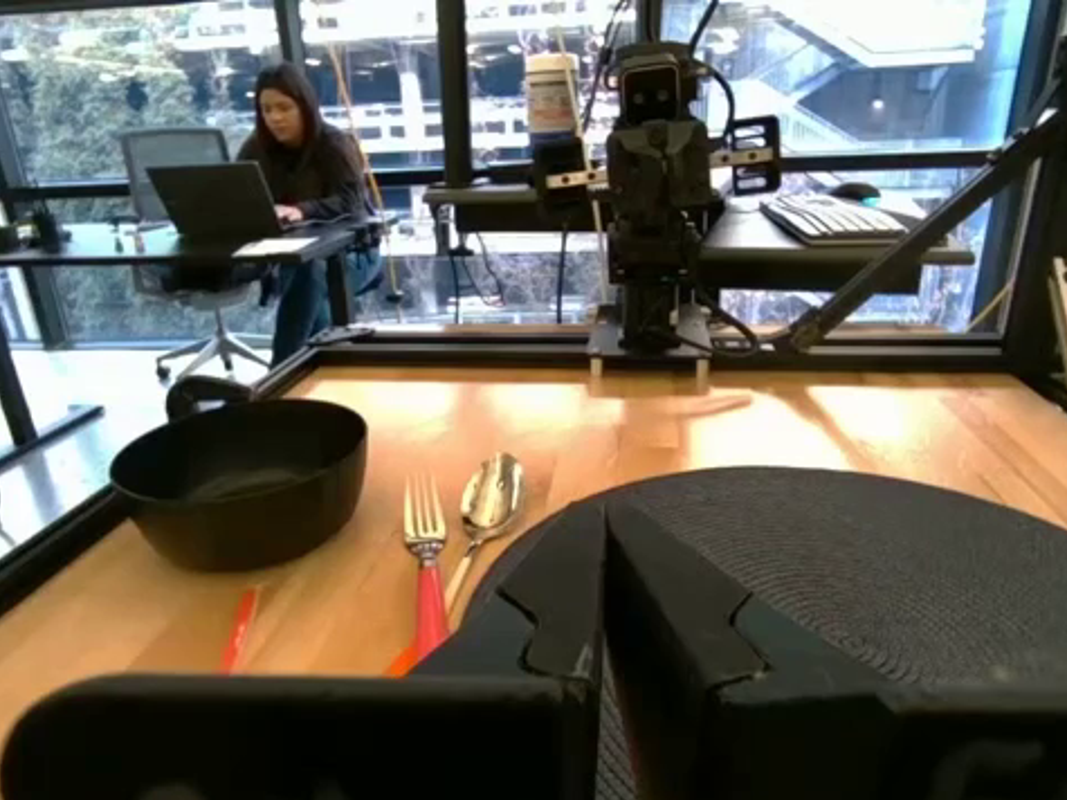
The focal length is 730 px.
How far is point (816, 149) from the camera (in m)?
3.03
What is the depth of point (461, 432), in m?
0.63
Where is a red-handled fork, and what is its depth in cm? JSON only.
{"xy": [423, 526], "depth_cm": 48.0}
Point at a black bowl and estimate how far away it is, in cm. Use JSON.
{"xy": [230, 513], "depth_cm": 41.9}
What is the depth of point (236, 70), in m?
3.21
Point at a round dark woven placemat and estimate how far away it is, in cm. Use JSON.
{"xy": [944, 585], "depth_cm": 39.7}
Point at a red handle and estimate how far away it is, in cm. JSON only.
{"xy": [430, 576], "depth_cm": 42.5}
